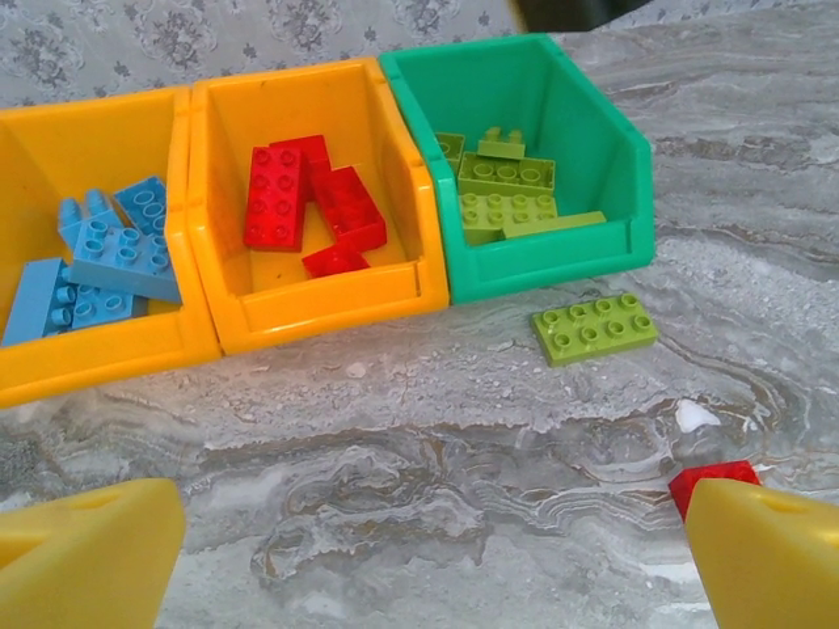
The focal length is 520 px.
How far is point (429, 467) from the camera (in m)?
0.252
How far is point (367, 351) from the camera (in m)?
0.293
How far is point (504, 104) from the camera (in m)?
0.375
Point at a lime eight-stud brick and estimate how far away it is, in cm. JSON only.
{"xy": [604, 326], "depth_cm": 28.9}
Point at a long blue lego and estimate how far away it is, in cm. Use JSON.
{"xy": [42, 308], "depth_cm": 27.2}
